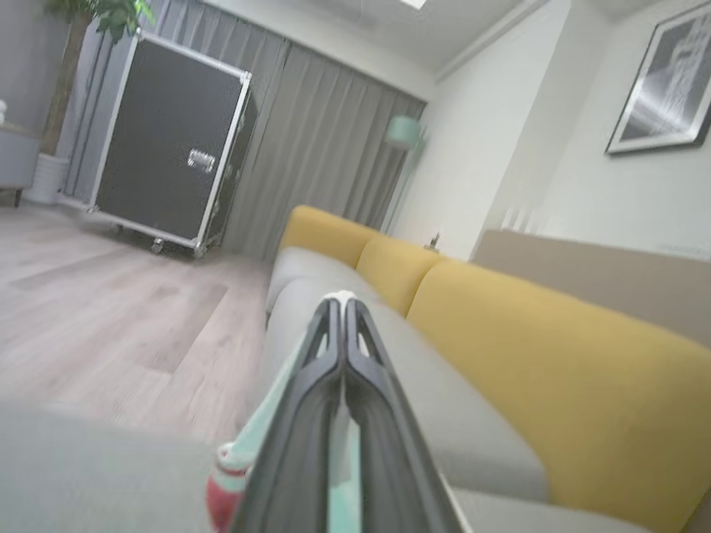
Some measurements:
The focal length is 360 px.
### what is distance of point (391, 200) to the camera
3.85 m.

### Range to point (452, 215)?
2.38 m.

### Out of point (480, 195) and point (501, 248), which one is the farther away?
Point (480, 195).

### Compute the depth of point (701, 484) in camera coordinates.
0.71 m.

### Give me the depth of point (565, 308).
0.96 m.

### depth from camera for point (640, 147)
1.55 m.

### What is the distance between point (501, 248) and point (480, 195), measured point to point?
0.46 m.

